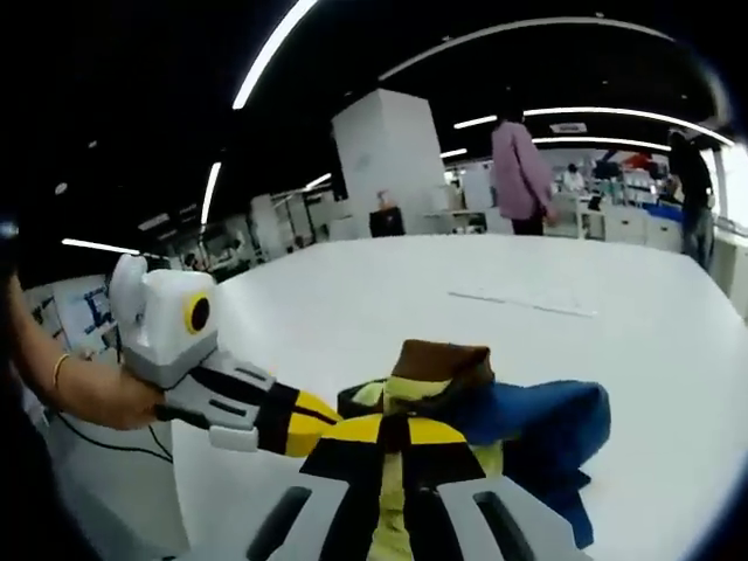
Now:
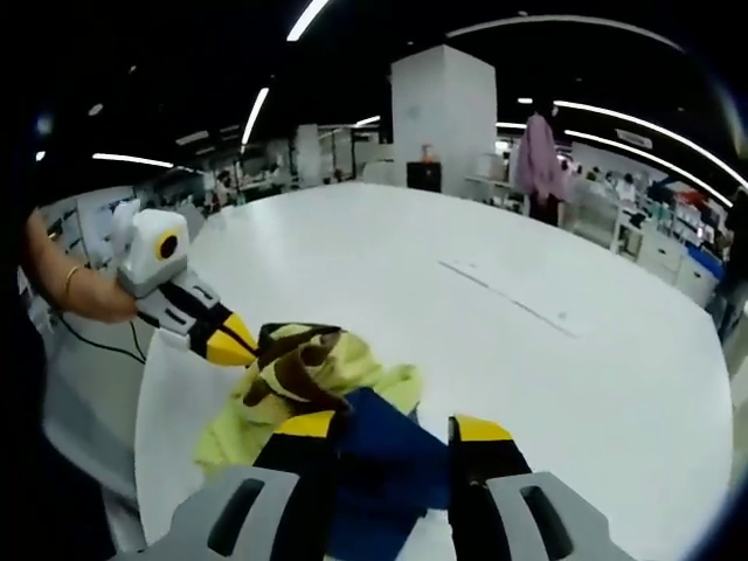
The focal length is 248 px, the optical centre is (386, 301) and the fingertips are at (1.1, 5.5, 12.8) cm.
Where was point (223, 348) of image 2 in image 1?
[309, 433]
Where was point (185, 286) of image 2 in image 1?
[224, 370]
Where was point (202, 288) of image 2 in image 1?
[247, 369]
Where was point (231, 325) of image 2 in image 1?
[307, 404]
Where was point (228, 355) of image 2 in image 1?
[312, 441]
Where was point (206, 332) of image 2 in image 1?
[279, 419]
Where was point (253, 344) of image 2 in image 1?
[336, 417]
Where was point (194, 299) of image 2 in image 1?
[243, 383]
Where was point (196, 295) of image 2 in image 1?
[243, 378]
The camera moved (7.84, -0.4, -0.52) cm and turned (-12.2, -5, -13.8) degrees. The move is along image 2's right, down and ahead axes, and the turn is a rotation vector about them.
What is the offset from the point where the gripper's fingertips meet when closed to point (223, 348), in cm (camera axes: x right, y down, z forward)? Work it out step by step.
Match in image 1: (309, 433)
Lens distortion: too large to triangulate
Depth ~ 17.4 cm
Right of the camera ~ -13.8 cm
Down from the camera ~ 4.0 cm
From the fingertips = (right, down, depth) - fingertips = (-13.8, 4.0, 17.4) - (1.1, 5.5, 12.8) = (-14.9, -1.5, 4.6) cm
Between the fingers? no
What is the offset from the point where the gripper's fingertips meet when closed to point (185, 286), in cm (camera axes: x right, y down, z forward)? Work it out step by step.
Match in image 1: (224, 370)
Lens distortion: too large to triangulate
Depth ~ 18.5 cm
Right of the camera ~ -19.9 cm
Down from the camera ~ -1.4 cm
From the fingertips = (right, down, depth) - fingertips = (-19.9, -1.4, 18.5) - (1.1, 5.5, 12.8) = (-21.0, -6.9, 5.7) cm
Between the fingers? no
